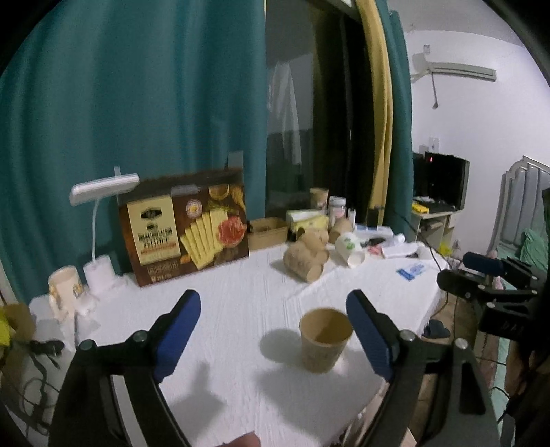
Prompt: Give me the range from the camera to the spot at pixel (263,119). Roughly is fine.
Response: Roughly 583 mm

Prompt: Give me the range from the camera to the spot at pixel (322,354). Roughly is fine.
Response: Roughly 239 mm

Prompt: Give me the range from the camera to the spot at pixel (387,297). Roughly is fine.
Response: Roughly 421 mm

Prompt: Give me the range from the camera to the spot at pixel (366,209). Roughly is fine.
Response: Roughly 1175 mm

Prompt: Give me the range from the camera to the spot at pixel (300,151). Roughly is fine.
Response: Roughly 1471 mm

Prompt: Give me the range from the camera to the spot at pixel (128,233). Roughly is fine.
Response: Roughly 413 mm

